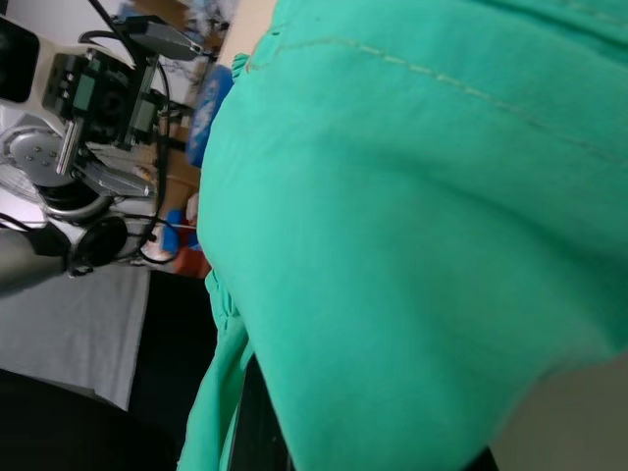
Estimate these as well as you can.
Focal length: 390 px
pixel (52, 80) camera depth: 24 cm.
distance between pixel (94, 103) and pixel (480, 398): 28 cm.
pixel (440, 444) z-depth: 7 cm.
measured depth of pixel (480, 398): 7 cm.
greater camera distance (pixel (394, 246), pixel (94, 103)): Pixel (94, 103).
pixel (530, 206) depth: 8 cm.
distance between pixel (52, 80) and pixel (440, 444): 29 cm.
